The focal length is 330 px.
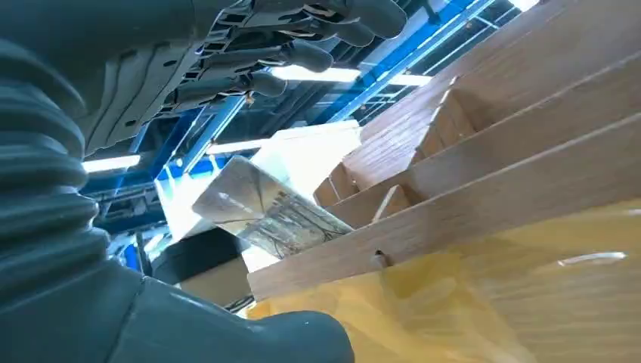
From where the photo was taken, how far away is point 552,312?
0.242ft

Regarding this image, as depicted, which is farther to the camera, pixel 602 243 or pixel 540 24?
pixel 540 24

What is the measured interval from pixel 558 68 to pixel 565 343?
146 millimetres

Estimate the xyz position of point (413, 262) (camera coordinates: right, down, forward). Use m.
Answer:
(0.025, 0.023, 0.097)

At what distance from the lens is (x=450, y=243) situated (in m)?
0.088

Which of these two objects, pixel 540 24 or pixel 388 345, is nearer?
pixel 388 345

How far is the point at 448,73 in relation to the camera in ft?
0.689

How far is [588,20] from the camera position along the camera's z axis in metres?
0.151

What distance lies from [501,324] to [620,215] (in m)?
0.038

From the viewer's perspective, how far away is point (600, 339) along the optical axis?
0.068 metres

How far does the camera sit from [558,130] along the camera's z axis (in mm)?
88

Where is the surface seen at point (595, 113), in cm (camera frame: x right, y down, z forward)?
(6.7, -1.9, 8.1)

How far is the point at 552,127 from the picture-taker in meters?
0.089

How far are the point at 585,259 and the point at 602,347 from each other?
0.019 metres

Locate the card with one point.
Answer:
[265,212]

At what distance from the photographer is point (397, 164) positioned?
0.228 metres

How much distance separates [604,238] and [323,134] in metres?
0.495

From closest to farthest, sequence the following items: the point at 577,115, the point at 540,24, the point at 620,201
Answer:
the point at 620,201 < the point at 577,115 < the point at 540,24
